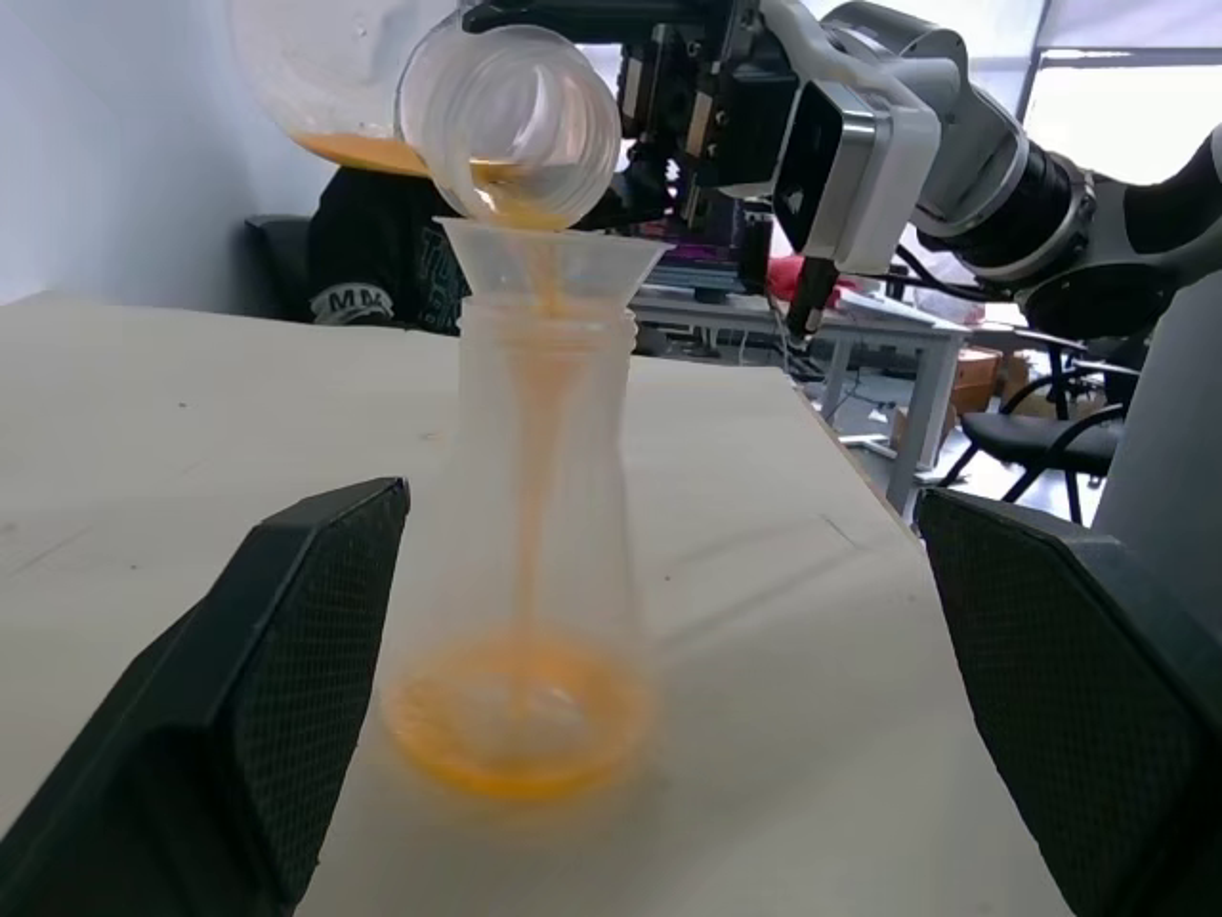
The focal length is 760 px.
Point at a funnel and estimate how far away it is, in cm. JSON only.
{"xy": [600, 272], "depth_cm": 15.7}
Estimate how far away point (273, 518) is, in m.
0.079
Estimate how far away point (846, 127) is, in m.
0.186
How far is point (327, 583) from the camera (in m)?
0.073
